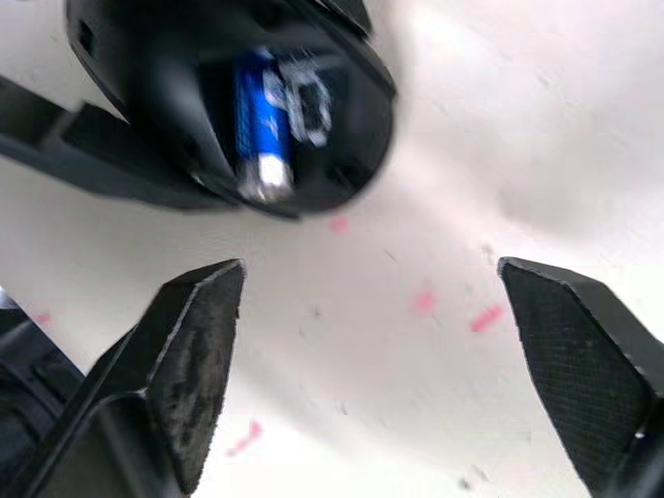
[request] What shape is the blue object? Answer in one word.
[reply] Cylinder
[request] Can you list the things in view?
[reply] There are two black gripper fingers, a black container with a blue cylinder and a clear piece in it, and a white surface with pink marks.
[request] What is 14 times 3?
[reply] It is 42.
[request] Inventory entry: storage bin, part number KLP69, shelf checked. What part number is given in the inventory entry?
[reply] The part number is KLP69.
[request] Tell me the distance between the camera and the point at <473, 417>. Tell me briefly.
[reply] Approximately 12.8 centimetres.
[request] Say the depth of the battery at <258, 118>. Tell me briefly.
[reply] It's about 10.9 centimetres away.
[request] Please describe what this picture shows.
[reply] A gripper's two dark fingers are open over a pale, marked surface, near a black cup-like object holding a shiny blue item.
